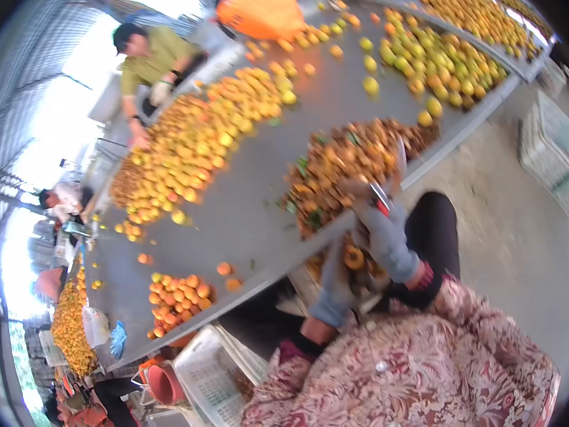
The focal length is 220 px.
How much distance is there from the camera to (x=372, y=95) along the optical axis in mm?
505

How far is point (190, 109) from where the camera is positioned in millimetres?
802

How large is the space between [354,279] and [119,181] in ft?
3.927

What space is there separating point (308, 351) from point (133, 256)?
0.901 metres

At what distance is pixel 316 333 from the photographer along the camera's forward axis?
0.297 metres

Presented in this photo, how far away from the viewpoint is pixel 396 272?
25.4cm

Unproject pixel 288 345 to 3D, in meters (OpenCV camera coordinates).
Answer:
(0.008, 0.209, 0.302)

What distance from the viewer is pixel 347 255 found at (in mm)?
333

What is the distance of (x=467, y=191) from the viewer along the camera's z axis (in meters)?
0.635

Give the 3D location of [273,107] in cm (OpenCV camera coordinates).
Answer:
(-3.1, -31.8, 60.3)

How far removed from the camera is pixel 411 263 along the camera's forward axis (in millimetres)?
248

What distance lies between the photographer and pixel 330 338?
0.288m

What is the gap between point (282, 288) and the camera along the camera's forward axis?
69.9cm

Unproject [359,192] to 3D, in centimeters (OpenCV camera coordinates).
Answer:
(9.1, -2.6, 25.5)

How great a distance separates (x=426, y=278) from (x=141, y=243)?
978 millimetres

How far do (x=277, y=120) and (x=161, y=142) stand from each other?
0.573 meters
